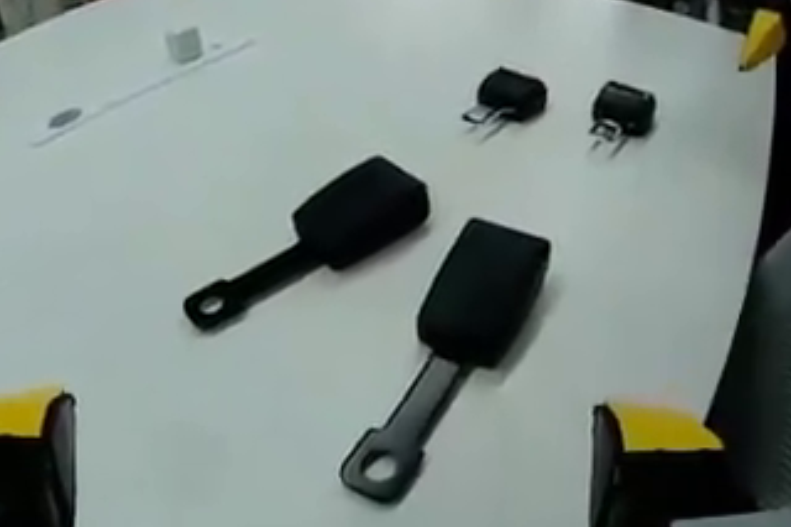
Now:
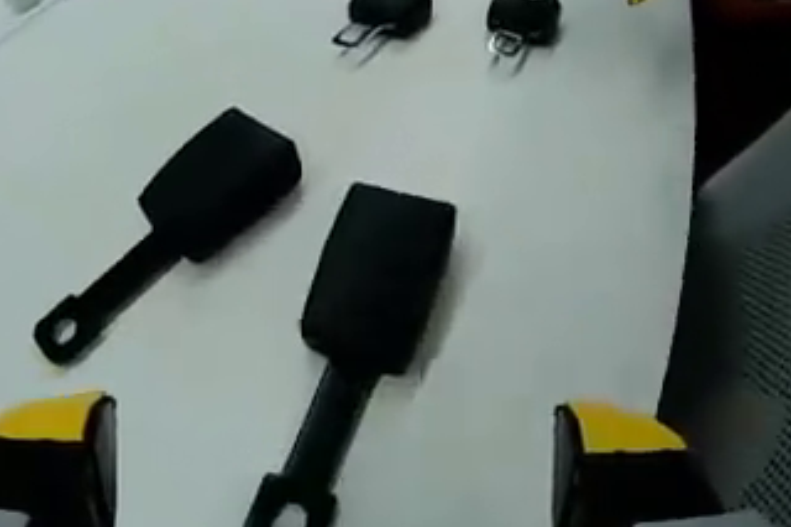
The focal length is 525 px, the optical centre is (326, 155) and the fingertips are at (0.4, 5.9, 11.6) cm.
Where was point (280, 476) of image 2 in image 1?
[379, 432]
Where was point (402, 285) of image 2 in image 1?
[501, 298]
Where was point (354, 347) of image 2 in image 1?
[456, 342]
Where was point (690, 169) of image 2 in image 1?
[754, 243]
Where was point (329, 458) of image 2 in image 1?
[424, 424]
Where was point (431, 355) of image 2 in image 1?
[519, 356]
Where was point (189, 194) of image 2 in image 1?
[335, 216]
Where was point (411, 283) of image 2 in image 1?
[509, 297]
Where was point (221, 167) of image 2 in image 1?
[364, 199]
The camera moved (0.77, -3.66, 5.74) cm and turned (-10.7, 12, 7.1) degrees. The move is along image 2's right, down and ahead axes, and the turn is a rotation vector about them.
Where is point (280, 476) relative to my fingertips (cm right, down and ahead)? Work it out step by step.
Match in image 1: (379, 432)
Lens distortion: too large to triangulate
Depth ≈ 16.0 cm
Right of the camera ≈ -1.6 cm
Down from the camera ≈ 11.3 cm
Offset = (right, down, depth) − fingertips = (-1.6, 11.3, 16.0) − (0.4, 5.9, 11.6) = (-2.0, 5.4, 4.4) cm
If I closed now, would that point be between the fingertips? no
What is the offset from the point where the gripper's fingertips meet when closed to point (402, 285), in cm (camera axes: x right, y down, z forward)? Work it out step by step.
Match in image 1: (501, 298)
Lens distortion: small
With the camera's turn undone = (501, 298) rotated by (10.7, -12, -7.1) degrees = (391, 178)
Disparity in y = 178 − 285 = -107 px
Pixels from centre = 178 − 155 = 23 px
Depth = (focal length × move down − pixels from centre × move ahead) / disparity = (525 × (-3.66) − 23 × 5.74) / (-107) = (-1921.5 − 132.02) / (-107) = -2053.52 / (-107) = 19.2 cm
Right of the camera ≈ 2.9 cm
Down from the camera ≈ 4.9 cm
Offset = (right, down, depth) − fingertips = (2.9, 4.9, 19.2) − (0.4, 5.9, 11.6) = (2.5, -1.0, 7.6) cm
If I closed now, would that point be between the fingertips? no
